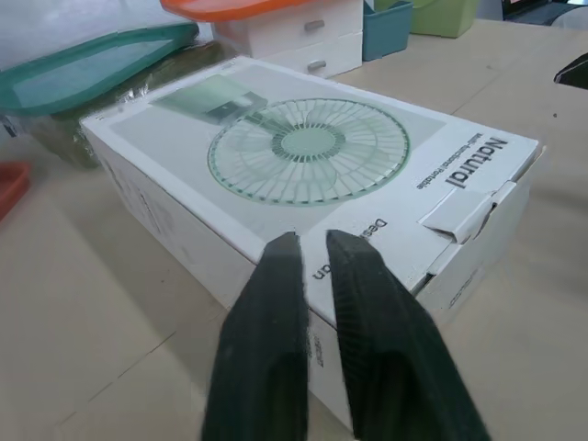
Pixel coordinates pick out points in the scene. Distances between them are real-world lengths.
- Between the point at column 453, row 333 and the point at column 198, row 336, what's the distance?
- 0.141m.
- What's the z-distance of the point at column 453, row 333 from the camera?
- 0.196m.
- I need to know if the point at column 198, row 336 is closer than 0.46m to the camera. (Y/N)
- Y.
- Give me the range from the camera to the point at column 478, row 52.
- 0.514m.
